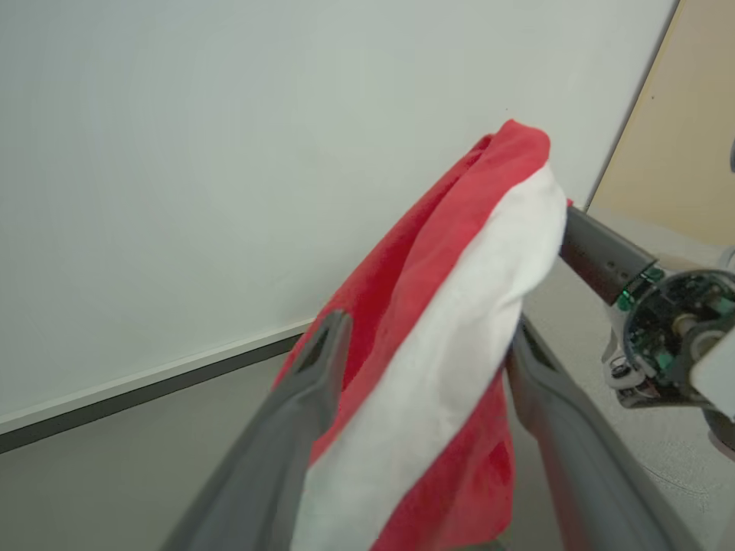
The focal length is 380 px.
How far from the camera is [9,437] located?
0.584 m

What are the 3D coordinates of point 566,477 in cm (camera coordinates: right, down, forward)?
(3.5, 3.5, 5.9)

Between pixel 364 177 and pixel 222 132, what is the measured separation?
0.928ft

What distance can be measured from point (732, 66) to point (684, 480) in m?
1.274

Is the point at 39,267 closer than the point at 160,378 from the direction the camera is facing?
Yes

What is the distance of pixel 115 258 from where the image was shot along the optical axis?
0.573 meters

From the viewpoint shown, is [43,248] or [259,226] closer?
[43,248]

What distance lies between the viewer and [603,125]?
1.278 meters

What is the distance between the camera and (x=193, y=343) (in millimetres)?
715

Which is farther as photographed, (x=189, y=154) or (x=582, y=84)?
(x=582, y=84)

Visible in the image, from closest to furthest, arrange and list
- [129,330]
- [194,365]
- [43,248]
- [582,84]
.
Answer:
[43,248]
[129,330]
[194,365]
[582,84]

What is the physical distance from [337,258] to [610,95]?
45.19 inches

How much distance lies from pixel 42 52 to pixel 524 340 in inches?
22.83

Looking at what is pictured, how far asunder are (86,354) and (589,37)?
1401 millimetres

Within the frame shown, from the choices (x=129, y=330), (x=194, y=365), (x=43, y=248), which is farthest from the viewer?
(x=194, y=365)

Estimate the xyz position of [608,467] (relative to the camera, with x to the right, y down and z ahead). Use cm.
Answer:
(4.0, 3.2, 5.5)

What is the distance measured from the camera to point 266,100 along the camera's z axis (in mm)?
596

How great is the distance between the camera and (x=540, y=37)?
88.4 cm

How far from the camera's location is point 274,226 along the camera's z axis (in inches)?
27.83

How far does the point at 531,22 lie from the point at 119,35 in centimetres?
83.6

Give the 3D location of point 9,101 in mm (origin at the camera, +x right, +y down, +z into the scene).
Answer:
(-387, -189, 435)

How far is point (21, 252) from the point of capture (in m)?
0.502

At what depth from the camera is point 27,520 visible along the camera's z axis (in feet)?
1.737
